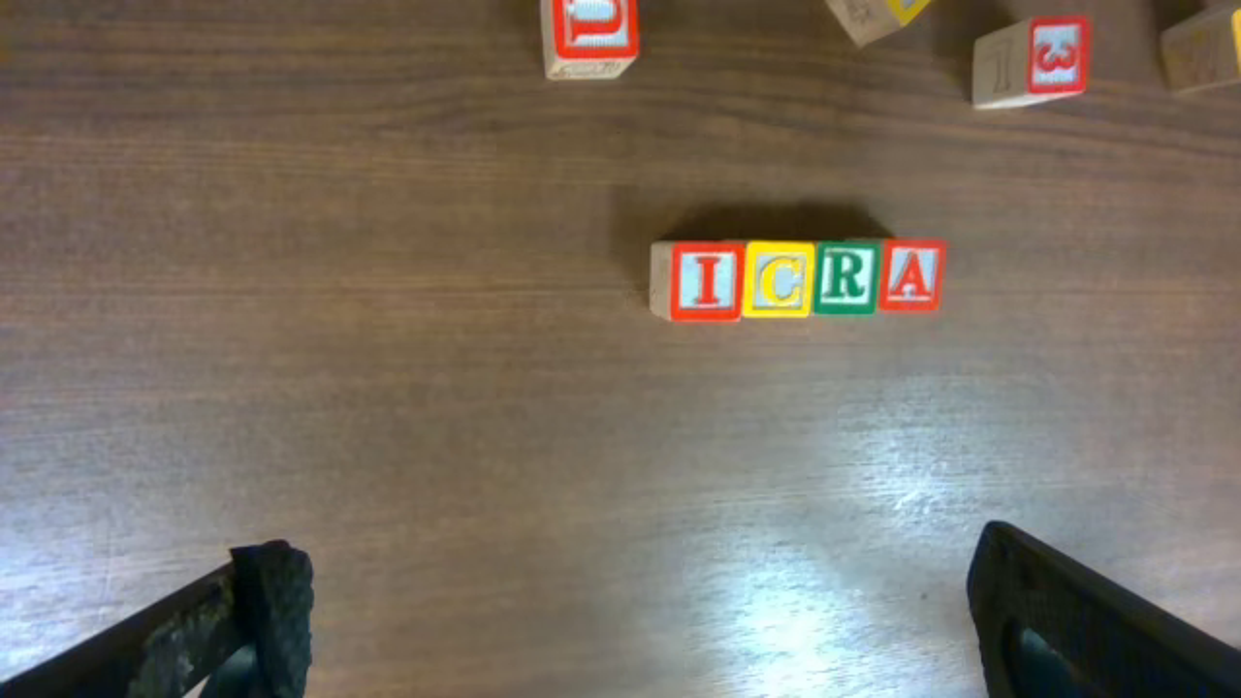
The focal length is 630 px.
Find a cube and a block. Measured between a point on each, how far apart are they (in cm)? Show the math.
Cube: at (695, 268), depth ≈ 24.3 cm
Block: at (1032, 59), depth ≈ 25.8 cm
Offset across the image ≈ 16.8 cm
Depth offset = 25.8 − 24.3 = 1.5 cm
Distance = √(offset across the image² + depth offset²) = √(16.8² + 1.5²) = 16.9 cm
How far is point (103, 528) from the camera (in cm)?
24.2
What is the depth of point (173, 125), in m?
0.222
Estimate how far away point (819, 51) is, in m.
0.269
